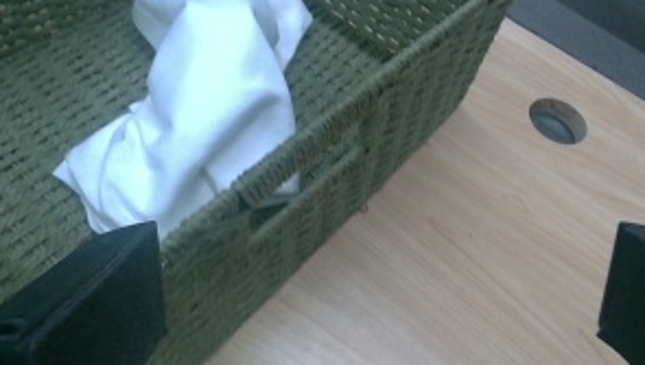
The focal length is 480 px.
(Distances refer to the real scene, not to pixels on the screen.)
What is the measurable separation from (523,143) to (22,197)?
1.140 feet

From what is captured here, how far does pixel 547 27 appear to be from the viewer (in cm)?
145.7

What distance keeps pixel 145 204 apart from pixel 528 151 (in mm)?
277

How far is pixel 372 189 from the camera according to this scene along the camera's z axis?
311 mm

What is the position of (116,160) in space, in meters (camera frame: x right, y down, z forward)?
(-0.113, -0.012, 0.267)

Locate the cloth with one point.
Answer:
(206, 99)

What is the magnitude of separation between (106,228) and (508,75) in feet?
1.102

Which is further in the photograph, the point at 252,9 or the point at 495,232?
the point at 495,232

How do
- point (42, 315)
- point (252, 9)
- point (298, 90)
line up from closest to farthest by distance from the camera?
1. point (42, 315)
2. point (252, 9)
3. point (298, 90)

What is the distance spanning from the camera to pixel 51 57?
13.84 inches

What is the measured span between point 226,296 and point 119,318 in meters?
0.150

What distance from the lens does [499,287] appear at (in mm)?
295

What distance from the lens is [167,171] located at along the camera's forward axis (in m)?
0.254

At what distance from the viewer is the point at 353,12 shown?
0.397m

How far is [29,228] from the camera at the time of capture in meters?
0.280

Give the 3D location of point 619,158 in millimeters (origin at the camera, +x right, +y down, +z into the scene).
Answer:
(238, -19, 370)

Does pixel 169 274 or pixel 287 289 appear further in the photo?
pixel 287 289

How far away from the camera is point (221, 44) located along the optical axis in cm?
26.5
